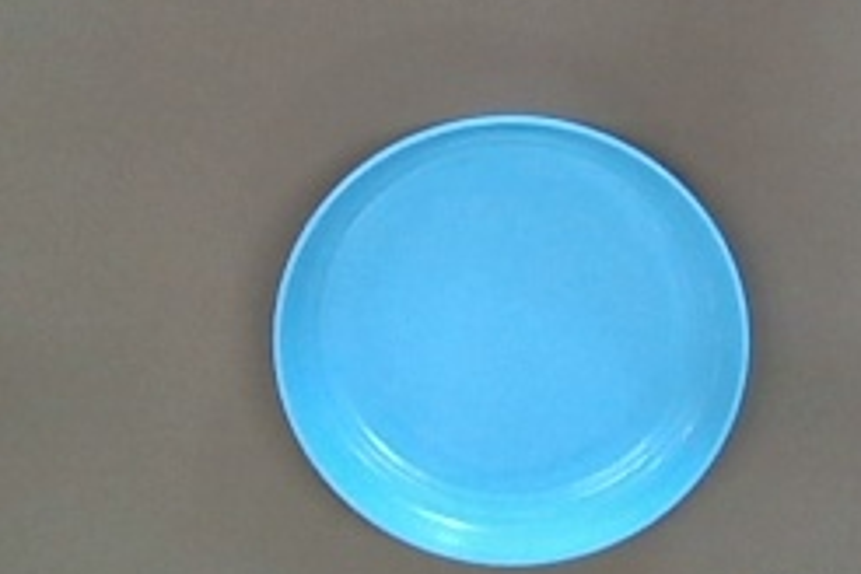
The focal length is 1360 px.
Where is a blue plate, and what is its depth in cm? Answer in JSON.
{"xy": [509, 320], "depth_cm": 58.5}
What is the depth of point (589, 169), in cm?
56.9
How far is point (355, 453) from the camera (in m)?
0.592
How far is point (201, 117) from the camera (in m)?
0.578
